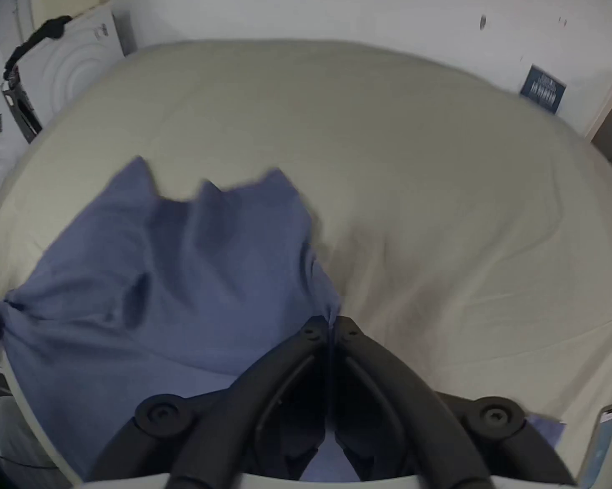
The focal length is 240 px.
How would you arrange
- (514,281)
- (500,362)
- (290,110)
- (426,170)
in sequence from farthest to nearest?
(290,110), (426,170), (514,281), (500,362)

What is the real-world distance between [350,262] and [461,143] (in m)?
0.262

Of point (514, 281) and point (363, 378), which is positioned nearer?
point (363, 378)

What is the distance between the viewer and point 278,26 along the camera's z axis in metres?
0.599

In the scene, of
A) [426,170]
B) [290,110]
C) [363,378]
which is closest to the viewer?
[363,378]

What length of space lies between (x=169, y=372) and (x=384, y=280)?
0.204 meters

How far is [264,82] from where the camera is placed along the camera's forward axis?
14.59 inches

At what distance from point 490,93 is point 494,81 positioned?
234 mm

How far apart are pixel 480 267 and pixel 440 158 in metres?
0.155

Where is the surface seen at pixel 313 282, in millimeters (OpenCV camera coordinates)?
(6, 29, 180)

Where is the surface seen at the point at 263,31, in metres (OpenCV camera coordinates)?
(-0.189, -0.775, 0.630)

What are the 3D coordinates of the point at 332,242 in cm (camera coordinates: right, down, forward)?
(2.4, -0.2, 21.3)

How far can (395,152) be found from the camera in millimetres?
266

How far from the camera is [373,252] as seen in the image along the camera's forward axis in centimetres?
20.7

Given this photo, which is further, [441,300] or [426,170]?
[426,170]

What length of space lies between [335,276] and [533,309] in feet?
0.709

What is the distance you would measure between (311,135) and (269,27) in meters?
0.736

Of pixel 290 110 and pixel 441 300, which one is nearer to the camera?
pixel 441 300

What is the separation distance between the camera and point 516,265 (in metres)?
0.188

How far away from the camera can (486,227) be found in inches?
8.31

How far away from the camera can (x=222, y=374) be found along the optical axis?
0.163 m

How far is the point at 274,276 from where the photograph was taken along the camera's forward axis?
0.608 ft

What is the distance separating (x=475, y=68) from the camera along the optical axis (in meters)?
0.485
